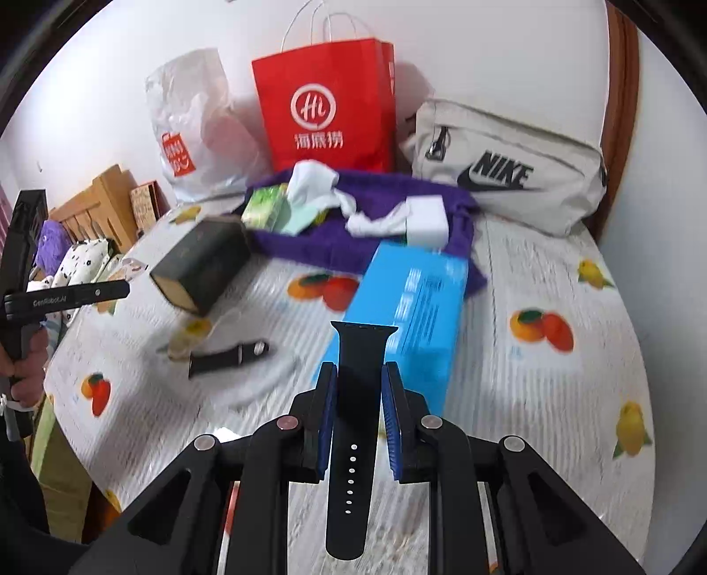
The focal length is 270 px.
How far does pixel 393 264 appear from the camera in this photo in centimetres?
23.4

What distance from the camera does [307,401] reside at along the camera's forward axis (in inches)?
3.57

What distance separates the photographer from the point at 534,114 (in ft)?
0.994

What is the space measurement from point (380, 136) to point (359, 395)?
422 mm

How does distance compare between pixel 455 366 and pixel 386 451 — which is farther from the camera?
pixel 455 366

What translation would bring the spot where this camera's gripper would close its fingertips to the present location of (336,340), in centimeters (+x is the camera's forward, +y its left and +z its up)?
(6.2, 1.8, 0.9)

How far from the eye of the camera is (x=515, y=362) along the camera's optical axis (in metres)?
0.223

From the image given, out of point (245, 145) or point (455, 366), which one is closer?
point (455, 366)

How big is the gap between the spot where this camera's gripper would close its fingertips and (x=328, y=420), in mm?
48

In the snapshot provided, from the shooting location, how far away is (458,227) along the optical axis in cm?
31.1

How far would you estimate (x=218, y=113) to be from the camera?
1.197ft

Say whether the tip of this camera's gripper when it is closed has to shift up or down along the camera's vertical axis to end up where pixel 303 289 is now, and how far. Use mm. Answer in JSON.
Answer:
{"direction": "up", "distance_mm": 50}

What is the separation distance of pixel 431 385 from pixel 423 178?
0.350 meters

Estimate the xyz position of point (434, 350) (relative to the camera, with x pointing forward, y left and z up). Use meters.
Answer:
(0.176, -0.051, -0.033)

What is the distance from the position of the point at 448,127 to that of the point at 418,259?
0.931 feet

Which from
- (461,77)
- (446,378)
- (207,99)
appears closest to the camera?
(446,378)

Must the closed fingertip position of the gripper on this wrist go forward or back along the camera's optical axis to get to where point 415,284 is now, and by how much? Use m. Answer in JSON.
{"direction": "forward", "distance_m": 0.086}

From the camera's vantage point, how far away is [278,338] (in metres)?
0.262

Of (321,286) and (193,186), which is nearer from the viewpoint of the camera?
(321,286)

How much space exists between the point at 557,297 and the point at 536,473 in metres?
0.302

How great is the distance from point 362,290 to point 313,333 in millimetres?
76

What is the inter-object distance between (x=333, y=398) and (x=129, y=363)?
0.312 metres

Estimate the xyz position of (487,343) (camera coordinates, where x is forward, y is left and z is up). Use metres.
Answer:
(0.240, -0.123, -0.041)

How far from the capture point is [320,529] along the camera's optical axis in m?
0.143

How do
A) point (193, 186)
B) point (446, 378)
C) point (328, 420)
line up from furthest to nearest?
point (193, 186)
point (446, 378)
point (328, 420)

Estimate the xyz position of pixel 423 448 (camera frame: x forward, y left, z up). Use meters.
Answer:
(0.069, -0.019, -0.043)

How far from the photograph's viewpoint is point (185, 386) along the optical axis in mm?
224
